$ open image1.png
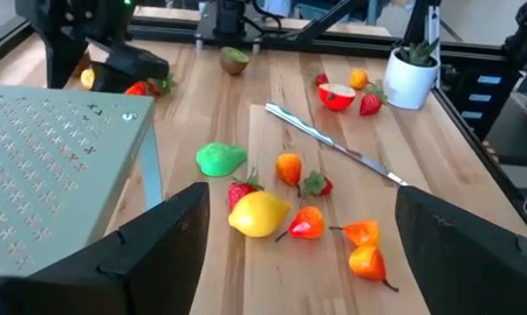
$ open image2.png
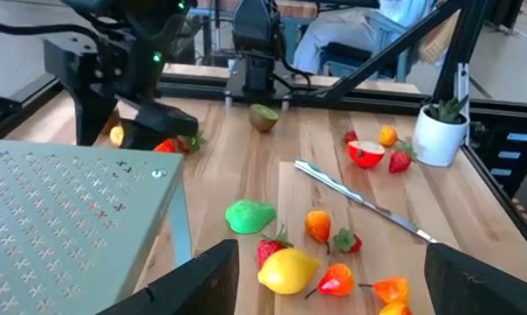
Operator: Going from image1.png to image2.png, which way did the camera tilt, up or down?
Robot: up
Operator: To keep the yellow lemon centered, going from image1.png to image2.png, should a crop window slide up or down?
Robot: down
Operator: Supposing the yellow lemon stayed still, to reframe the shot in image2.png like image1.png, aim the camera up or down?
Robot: down
